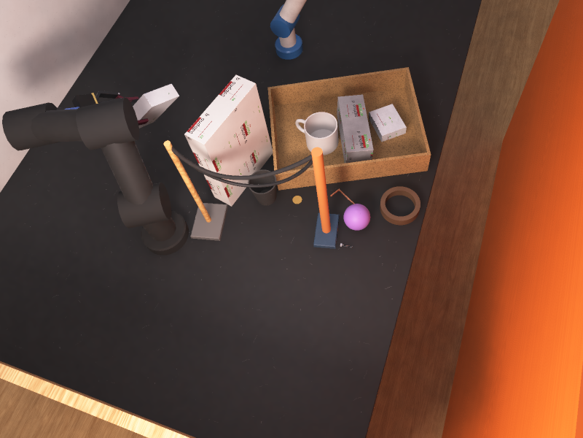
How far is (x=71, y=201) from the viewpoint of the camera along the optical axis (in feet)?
4.79

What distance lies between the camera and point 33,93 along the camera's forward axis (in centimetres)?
153.2

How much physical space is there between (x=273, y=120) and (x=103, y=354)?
743 millimetres

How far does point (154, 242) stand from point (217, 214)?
0.580 feet

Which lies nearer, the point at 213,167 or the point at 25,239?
the point at 213,167

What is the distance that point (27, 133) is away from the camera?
3.781 ft

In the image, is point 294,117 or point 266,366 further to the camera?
point 294,117

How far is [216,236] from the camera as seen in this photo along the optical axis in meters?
1.34

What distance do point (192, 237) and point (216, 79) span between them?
55.2 centimetres

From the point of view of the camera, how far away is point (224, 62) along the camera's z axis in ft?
5.41

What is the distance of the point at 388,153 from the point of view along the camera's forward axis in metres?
1.41

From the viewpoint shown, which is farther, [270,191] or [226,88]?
[270,191]

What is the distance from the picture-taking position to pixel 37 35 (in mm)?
1495

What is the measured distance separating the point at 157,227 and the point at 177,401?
0.41 metres

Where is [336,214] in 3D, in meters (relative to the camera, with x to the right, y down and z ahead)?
(0.115, -0.010, 1.328)

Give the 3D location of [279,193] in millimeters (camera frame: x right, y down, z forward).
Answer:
(-32, -70, 1396)

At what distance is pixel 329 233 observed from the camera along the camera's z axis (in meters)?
1.30
